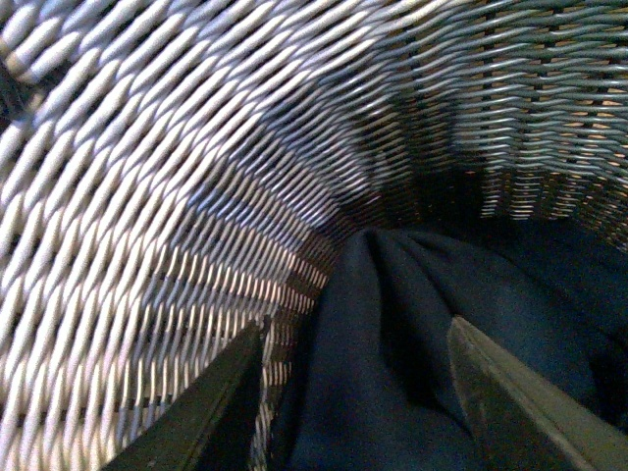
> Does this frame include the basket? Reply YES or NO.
YES
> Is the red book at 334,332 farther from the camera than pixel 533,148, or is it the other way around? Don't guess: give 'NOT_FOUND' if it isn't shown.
NOT_FOUND
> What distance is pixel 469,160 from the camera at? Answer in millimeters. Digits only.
296
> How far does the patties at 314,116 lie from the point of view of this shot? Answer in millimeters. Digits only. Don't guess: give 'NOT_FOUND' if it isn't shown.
NOT_FOUND
